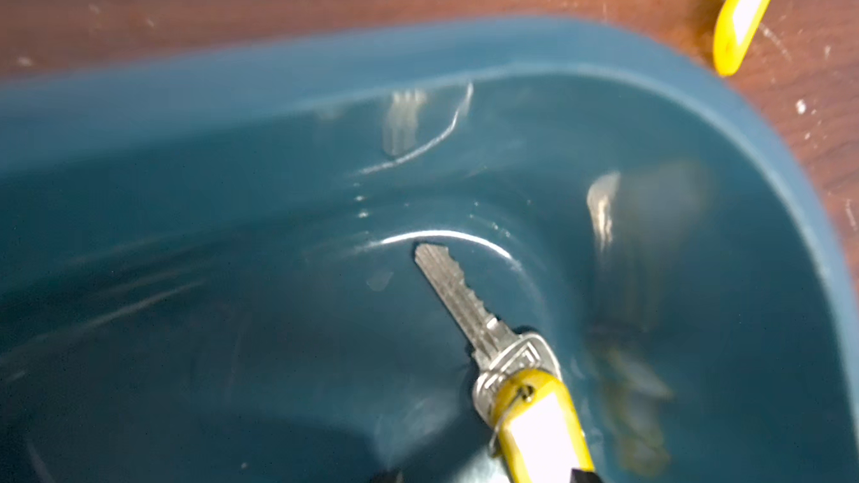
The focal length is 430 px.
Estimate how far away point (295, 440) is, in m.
0.090
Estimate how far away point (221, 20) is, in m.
0.086
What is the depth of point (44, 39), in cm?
7.6
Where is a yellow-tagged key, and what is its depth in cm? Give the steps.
Pixel: (541, 436)
Edges: (509, 472), (587, 446)
Size in pixels = sqrt((587 - 509)**2 + (472 - 446)**2) = 82 px
Physical size ~ 2.1 cm
Depth = focal length * physical size / size in pixels = 430 * 2.1 / 82 = 11.0 cm
